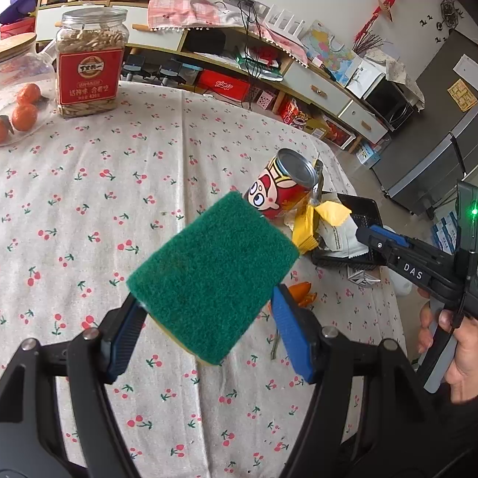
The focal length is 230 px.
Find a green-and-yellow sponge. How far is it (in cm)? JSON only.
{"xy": [204, 286], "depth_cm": 10.1}
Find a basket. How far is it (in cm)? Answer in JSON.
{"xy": [364, 210], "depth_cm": 26.4}
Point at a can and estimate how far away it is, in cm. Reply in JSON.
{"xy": [288, 176], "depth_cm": 19.7}
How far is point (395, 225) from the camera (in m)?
1.233
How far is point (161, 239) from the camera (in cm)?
20.6
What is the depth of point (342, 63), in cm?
94.4
